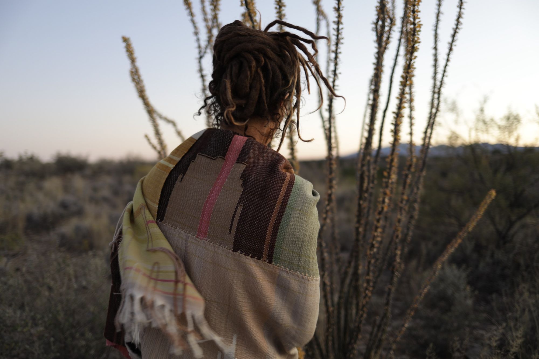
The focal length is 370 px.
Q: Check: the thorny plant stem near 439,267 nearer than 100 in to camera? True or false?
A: true
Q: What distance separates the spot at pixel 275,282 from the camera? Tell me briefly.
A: It's about 33.6 in away.
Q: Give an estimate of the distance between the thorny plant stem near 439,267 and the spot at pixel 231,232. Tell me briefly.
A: About 38.9 in apart.
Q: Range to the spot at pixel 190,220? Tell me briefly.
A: 34.0 in or so.
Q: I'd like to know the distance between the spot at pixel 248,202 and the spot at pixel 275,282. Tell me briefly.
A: Straight line: 7.6 in.
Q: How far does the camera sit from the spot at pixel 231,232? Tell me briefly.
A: I'd estimate 33.0 in.
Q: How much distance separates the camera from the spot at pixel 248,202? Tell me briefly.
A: That's 33.0 in.
